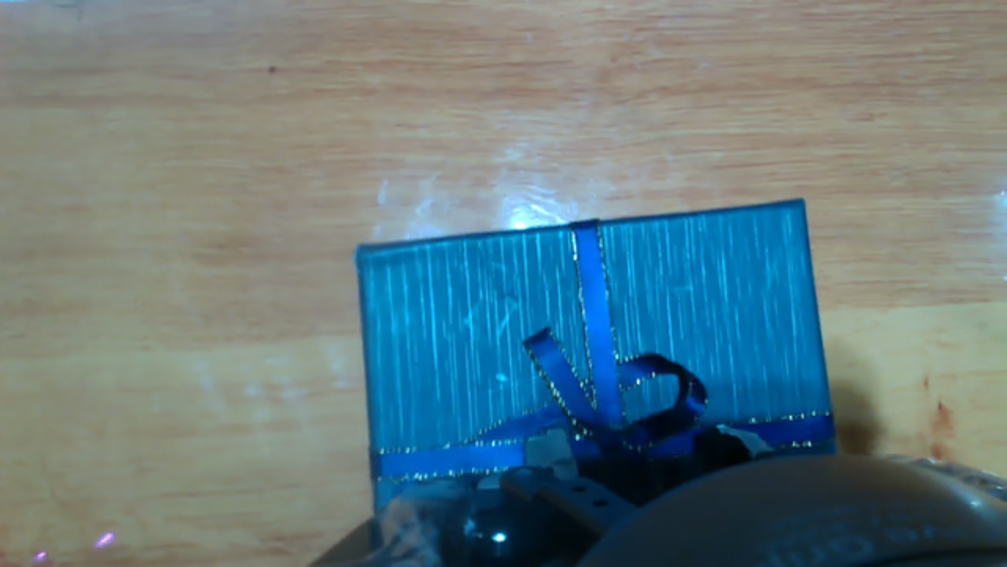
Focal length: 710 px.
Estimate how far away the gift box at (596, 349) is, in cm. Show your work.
Real size ≈ 14.6 cm
Edges: (366, 376), (818, 323)
Apparent size = √((818 − 366)² + (376 − 323)²) = 455 px
Depth = focal length × real size / apparent size = 710 × 14.6 / 455 = 22.8 cm
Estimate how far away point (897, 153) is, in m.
0.309
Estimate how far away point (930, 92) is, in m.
0.311
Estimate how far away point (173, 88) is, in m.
0.324
